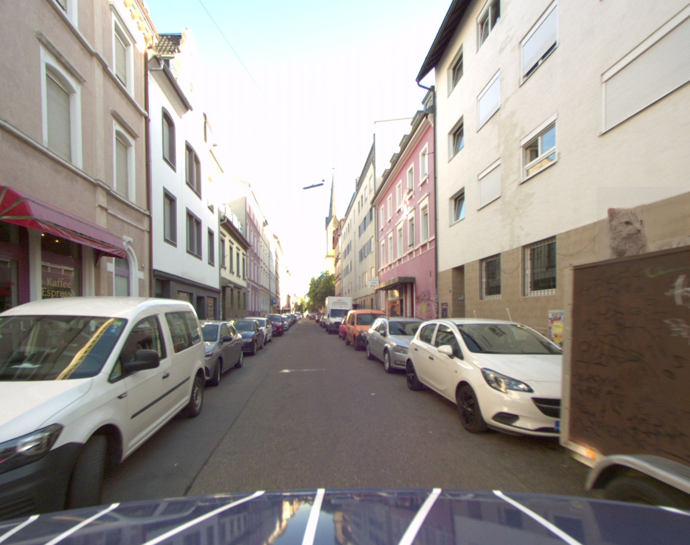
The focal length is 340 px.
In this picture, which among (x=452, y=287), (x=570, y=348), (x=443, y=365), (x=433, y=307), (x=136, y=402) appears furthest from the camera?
(x=433, y=307)

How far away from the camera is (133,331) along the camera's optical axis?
3483 millimetres

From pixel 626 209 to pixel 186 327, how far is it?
8.33 m

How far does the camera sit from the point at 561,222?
8858 millimetres

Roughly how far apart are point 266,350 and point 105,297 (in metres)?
8.04

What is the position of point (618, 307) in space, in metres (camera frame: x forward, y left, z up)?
(2.44, -1.83, -0.25)

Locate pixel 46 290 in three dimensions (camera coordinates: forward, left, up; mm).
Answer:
(7496, 6949, -399)

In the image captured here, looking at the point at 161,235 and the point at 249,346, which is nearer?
the point at 249,346

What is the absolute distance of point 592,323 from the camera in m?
2.66

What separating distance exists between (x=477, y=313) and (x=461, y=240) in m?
3.16

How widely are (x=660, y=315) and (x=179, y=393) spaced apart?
4.80m

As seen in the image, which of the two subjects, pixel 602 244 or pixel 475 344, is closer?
pixel 475 344

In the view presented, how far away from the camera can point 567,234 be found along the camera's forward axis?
865cm

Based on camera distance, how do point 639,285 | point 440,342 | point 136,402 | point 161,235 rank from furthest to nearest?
point 161,235 > point 440,342 > point 136,402 > point 639,285

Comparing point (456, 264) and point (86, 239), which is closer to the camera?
point (86, 239)

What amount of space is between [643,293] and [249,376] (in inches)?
338

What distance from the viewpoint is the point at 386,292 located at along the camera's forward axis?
26.6m

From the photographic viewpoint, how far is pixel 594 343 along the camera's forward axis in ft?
8.50

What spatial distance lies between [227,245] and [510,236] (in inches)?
777

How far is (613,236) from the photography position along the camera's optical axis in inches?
299

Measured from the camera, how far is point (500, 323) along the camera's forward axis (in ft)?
36.4

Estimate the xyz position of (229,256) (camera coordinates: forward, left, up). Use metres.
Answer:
(25.75, 8.83, 1.13)

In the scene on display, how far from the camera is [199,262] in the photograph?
1819 centimetres
